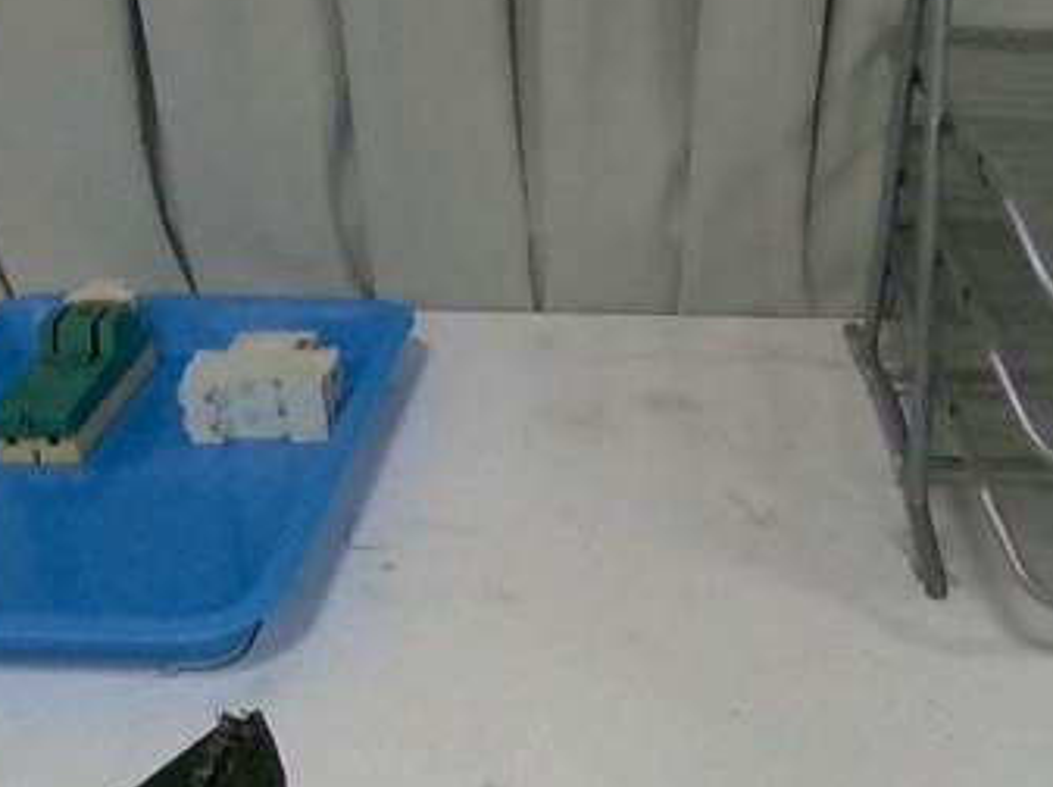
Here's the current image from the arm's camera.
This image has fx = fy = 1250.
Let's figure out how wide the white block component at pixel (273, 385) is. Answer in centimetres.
~8.3 centimetres
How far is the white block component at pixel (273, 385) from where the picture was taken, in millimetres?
~649 millimetres
